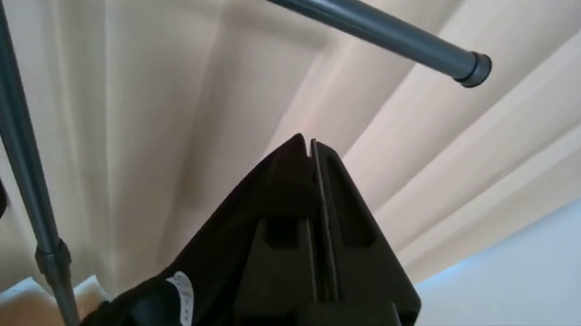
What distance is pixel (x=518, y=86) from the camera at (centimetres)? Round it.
46 centimetres
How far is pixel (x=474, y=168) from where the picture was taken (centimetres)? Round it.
61 centimetres
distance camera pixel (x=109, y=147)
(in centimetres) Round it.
53 centimetres
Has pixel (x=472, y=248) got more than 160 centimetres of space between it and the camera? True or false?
false
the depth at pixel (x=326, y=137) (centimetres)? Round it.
54 centimetres
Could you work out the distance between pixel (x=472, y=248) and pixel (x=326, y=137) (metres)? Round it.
0.67 metres
